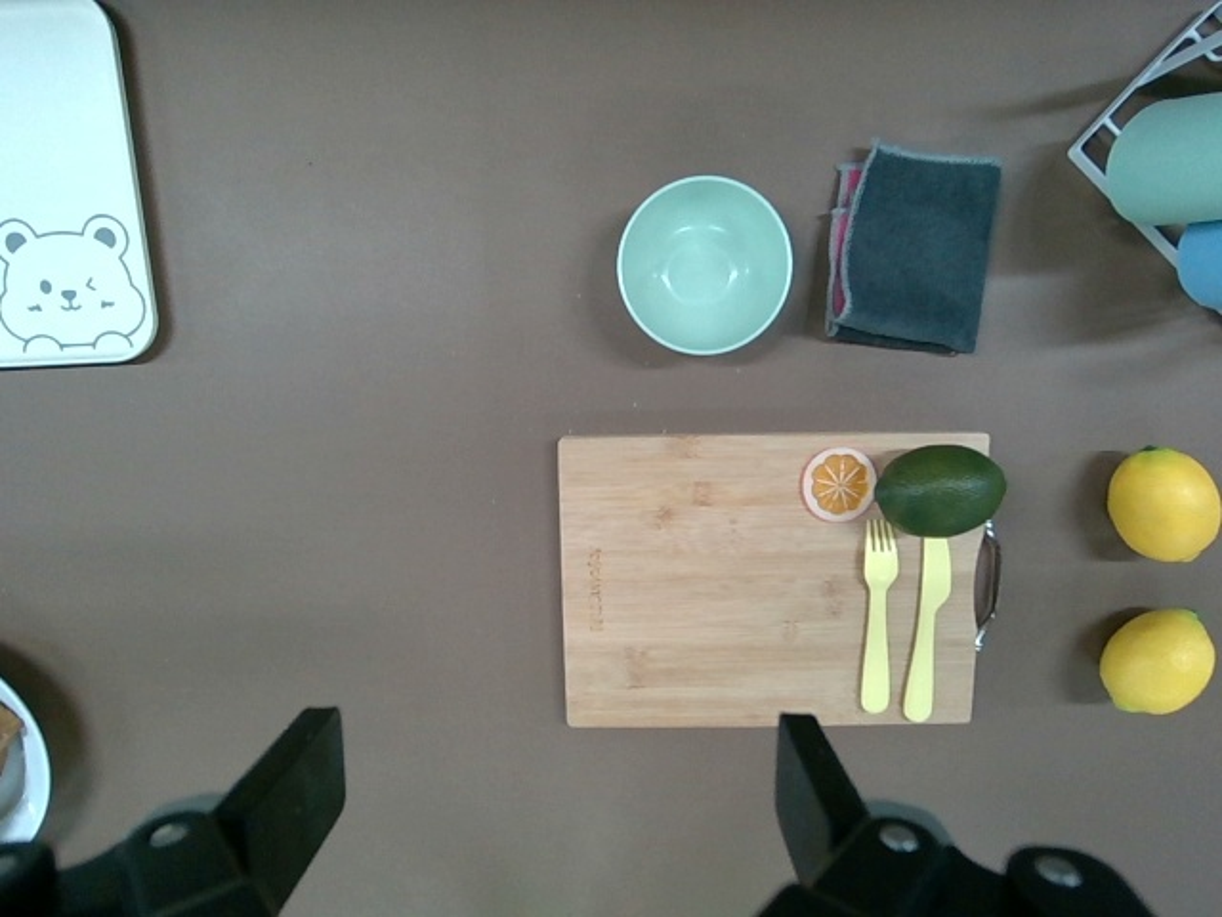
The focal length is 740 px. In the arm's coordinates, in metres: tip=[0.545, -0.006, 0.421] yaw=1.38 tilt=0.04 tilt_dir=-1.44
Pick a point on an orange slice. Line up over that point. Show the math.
Orange slice: pixel (837, 478)
Going straight down, the gripper lands at: (615, 471)
Offset right in the picture ≈ 0.168 m
Offset up in the picture ≈ -0.006 m
Picture right, in the arm's axes = (cos(yaw), sin(yaw)) = (cos(1.38), sin(1.38)) = (0.190, 0.982)
Picture up, in the arm's axes = (-sin(yaw), cos(yaw)) = (-0.982, 0.190)
Move = offset right × picture right + offset up × picture up = 0.168 × (0.190, 0.982) + (-0.006) × (-0.982, 0.190) = (0.038, 0.164) m
Goal = tip + move = (0.545, -0.006) + (0.038, 0.164) = (0.583, 0.158) m
Distance to move = √(0.038² + 0.164²) = 0.168 m
Already lined up (within 0.02 m)? 0.168 ≥ 0.02, so no
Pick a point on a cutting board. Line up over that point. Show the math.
Cutting board: pixel (715, 600)
Going straight down, the gripper lands at: (615, 471)
Offset right in the picture ≈ 0.077 m
Offset up in the picture ≈ -0.104 m
Picture right, in the arm's axes = (cos(yaw), sin(yaw)) = (cos(1.38), sin(1.38)) = (0.190, 0.982)
Picture up, in the arm's axes = (-sin(yaw), cos(yaw)) = (-0.982, 0.190)
Move = offset right × picture right + offset up × picture up = 0.077 × (0.190, 0.982) + (-0.104) × (-0.982, 0.190) = (0.117, 0.056) m
Goal = tip + move = (0.545, -0.006) + (0.117, 0.056) = (0.662, 0.050) m
Distance to move = √(0.117² + 0.056²) = 0.130 m
Already lined up (within 0.02 m)? 0.130 ≥ 0.02, so no
